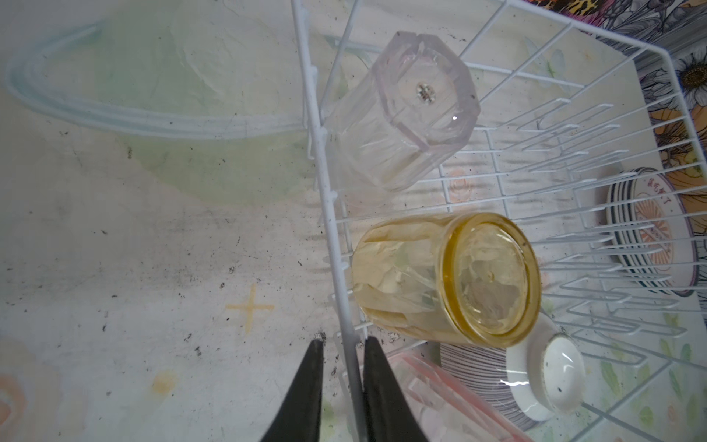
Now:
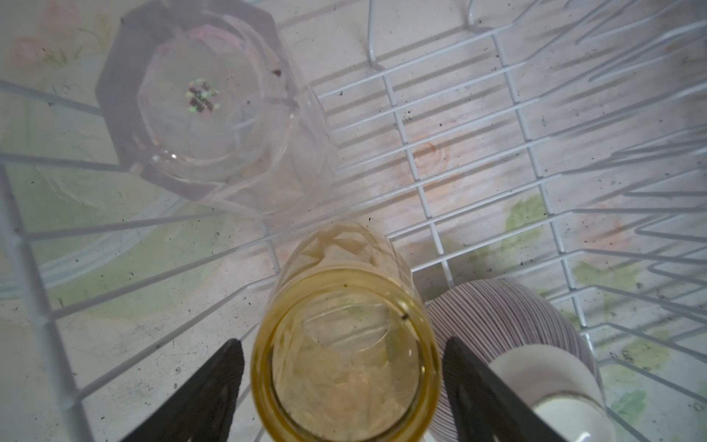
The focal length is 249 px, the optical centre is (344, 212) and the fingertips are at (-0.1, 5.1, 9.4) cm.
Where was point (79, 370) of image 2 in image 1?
[113, 230]
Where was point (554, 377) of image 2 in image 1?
[550, 328]
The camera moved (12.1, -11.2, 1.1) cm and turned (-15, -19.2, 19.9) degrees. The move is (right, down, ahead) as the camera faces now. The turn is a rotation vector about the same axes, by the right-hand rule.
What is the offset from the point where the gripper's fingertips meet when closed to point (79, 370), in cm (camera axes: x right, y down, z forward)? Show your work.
Match in image 1: (113, 230)
Lens distortion: small
Without the rotation = (113, 230) rotated by (15, 19.2, -19.9) degrees = (241, 217)
Parallax in x = 241 - 79 = 162 px
Pixels from centre = 241 - 344 = -103 px
Depth = (focal length × move right - pixels from centre × move ahead) / parallax = (249 × 12.1 - (-103) × 1.1) / 162 = (3012.9 - (-113.3)) / 162 = 3126.2 / 162 = 19.3 cm
Right of the camera ≈ -20.6 cm
Down from the camera ≈ 11.5 cm
From the fingertips = (right, down, depth) - fingertips = (-20.6, 11.5, 19.3) - (-0.1, 5.1, 9.4) = (-20.5, 6.4, 9.9) cm
Would the fingertips close on that exact spot? no
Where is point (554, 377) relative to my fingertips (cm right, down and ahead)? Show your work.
Match in image 1: (550, 328)
Lens distortion: small
Without the rotation = (550, 328) rotated by (15, 19.2, -19.9) degrees = (764, 169)
Parallax in x = 764 - 554 = 210 px
Pixels from centre = 764 - 344 = 420 px
Depth = (focal length × move right - pixels from centre × move ahead) / parallax = (249 × 12.1 - 420 × 1.1) / 210 = (3012.9 - 462) / 210 = 2550.9 / 210 = 12.1 cm
Right of the camera ≈ 10.3 cm
Down from the camera ≈ 7.5 cm
From the fingertips = (right, down, depth) - fingertips = (10.3, 7.5, 12.1) - (-0.1, 5.1, 9.4) = (10.4, 2.4, 2.7) cm
Would the fingertips close on that exact spot? no
